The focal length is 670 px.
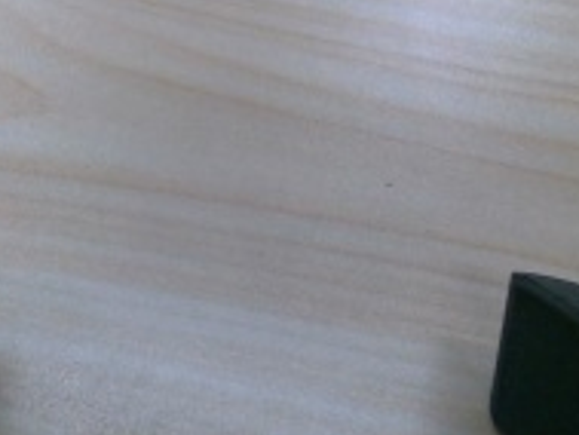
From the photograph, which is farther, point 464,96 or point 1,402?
point 464,96

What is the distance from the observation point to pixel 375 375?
102mm

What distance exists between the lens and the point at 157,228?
10.8 cm

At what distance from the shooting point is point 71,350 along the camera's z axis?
9.6cm

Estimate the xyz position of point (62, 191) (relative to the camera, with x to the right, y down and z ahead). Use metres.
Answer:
(-0.038, -0.005, 0.108)

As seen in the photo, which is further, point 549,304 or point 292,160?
point 292,160

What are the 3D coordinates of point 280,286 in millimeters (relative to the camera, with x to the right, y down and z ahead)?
(-2, 11, 106)

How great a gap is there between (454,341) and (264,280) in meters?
0.030

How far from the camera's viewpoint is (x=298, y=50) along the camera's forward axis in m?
0.127

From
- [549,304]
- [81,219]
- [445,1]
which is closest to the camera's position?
[549,304]

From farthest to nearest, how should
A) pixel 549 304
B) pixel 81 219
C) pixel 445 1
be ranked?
pixel 445 1 > pixel 81 219 > pixel 549 304

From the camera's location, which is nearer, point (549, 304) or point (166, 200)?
point (549, 304)

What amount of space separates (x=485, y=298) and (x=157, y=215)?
0.175 ft

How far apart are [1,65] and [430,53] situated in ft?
0.257

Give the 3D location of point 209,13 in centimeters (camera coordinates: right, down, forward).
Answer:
(-1.6, -3.8, 12.8)

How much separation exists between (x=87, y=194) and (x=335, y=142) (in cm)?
4.3

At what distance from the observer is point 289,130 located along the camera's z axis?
0.119 meters

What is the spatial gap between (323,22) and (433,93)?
0.024 meters

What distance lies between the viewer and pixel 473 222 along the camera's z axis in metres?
0.115

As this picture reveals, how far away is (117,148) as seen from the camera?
0.113m

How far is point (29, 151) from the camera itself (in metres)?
0.111

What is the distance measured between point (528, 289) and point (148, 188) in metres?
0.059

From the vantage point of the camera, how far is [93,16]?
0.125 metres
